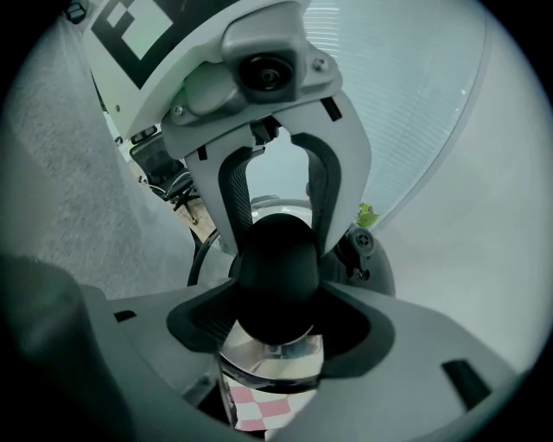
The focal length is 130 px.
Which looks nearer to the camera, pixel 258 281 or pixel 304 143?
pixel 304 143

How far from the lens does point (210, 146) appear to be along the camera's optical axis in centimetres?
6.4

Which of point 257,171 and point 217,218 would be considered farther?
point 257,171

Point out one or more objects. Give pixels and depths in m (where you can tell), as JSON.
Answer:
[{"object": "red-checked cloth", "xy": [260, 412]}, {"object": "dark cooker pot", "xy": [370, 263], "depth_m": 0.114}]

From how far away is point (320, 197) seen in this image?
0.287 feet

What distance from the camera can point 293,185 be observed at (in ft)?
2.466

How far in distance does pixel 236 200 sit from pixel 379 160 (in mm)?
580

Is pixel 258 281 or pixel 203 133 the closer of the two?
pixel 203 133

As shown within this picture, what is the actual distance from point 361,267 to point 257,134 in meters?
0.142

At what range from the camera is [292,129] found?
2.28 inches

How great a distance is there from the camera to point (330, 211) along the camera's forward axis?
0.079 m

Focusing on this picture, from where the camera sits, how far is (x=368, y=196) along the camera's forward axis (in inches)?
21.51

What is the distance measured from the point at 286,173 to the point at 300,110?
2.302 feet

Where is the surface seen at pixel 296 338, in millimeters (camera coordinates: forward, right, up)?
(74, 14, -87)

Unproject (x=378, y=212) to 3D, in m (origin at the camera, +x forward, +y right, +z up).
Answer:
(0.568, 0.506, 0.032)

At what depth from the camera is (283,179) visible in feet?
2.501

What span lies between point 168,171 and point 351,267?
6.054 ft

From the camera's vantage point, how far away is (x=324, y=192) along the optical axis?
7.9 cm
